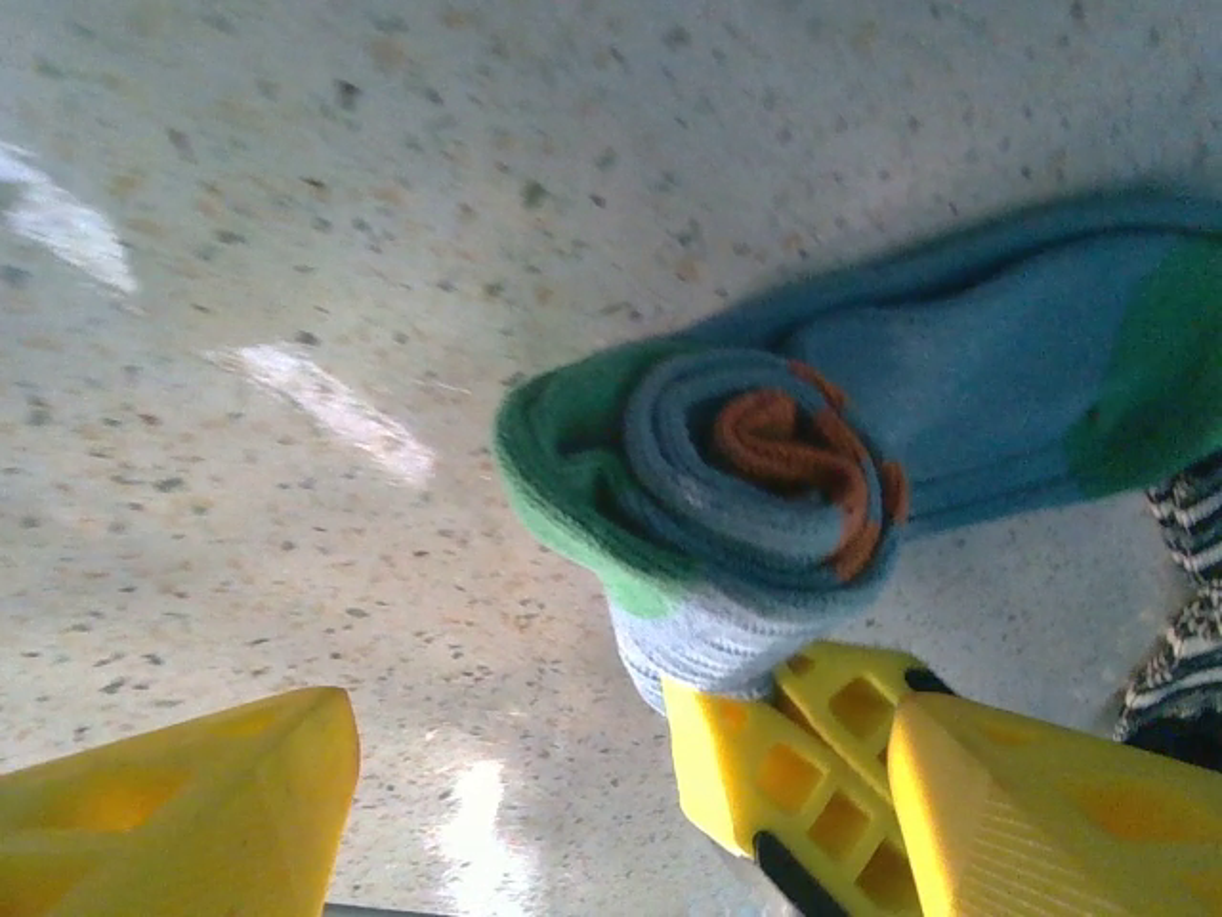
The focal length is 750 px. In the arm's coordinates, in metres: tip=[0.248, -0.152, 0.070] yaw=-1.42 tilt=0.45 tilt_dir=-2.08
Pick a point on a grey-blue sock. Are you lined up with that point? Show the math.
Grey-blue sock: pixel (764, 507)
Spot straight below the gripper: (503, 434)
Offset right in the image ≈ 0.028 m
Offset up in the image ≈ 0.013 m, after correcting for the viewing angle (in raw pixels, the point is below the landing spot)
Image right, in the arm's axes = (cos(yaw), sin(yaw)) = (cos(-1.42), sin(-1.42)) = (0.150, -0.989)
Image up, in the arm's axes = (-sin(yaw), cos(yaw)) = (0.989, 0.150)
Move = offset right × image right + offset up × image up = 0.028 × (0.150, -0.989) + 0.013 × (0.989, 0.150) = (0.017, -0.026) m
New position = tip + move = (0.248, -0.152) + (0.017, -0.026) = (0.265, -0.178) m
Length of the move = √(0.017² + (-0.026)²) = 0.031 m
Lined up (within 0.02 m)? 0.031 ≥ 0.02, so no
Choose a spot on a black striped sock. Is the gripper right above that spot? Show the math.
Black striped sock: pixel (1184, 612)
Spot straight below the gripper: (503, 434)
Offset right in the image ≈ 0.275 m
Offset up in the image ≈ -0.175 m
Image right, in the arm's axes = (cos(yaw), sin(yaw)) = (cos(-1.42), sin(-1.42)) = (0.150, -0.989)
Image up, in the arm's axes = (-sin(yaw), cos(yaw)) = (0.989, 0.150)
Move = offset right × image right + offset up × image up = 0.275 × (0.150, -0.989) + (-0.175) × (0.989, 0.150) = (-0.132, -0.298) m
New position = tip + move = (0.248, -0.152) + (-0.132, -0.298) = (0.116, -0.450) m
Length of the move = √((-0.132)² + (-0.298)²) = 0.326 m
Lined up (within 0.02 m)? 0.326 ≥ 0.02, so no
